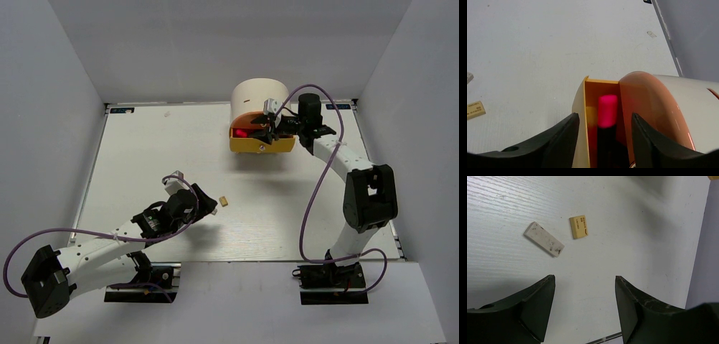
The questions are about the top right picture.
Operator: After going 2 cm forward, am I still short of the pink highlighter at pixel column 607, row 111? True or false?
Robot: True
